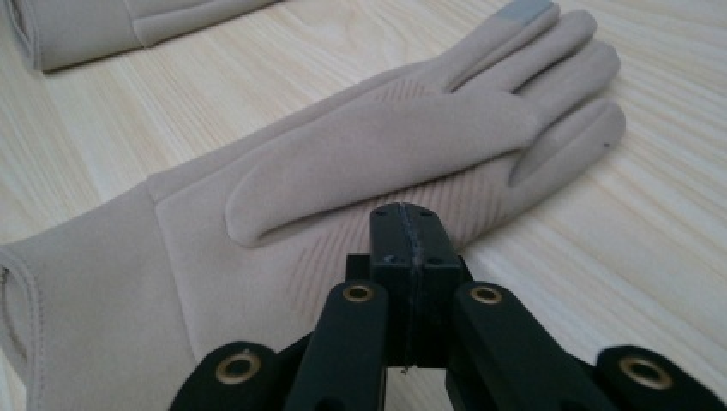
Question: Checking: how far is the spot at pixel (515, 213) from my camera right now? In centimeters, please.
Answer: around 12.0 cm

Question: distance from camera to the spot at pixel (578, 149)? In centimeters, please.
Answer: around 12.8 cm

Question: Does the gap between the lens and the spot at pixel (141, 187) exceed 10 cm?
Answer: yes

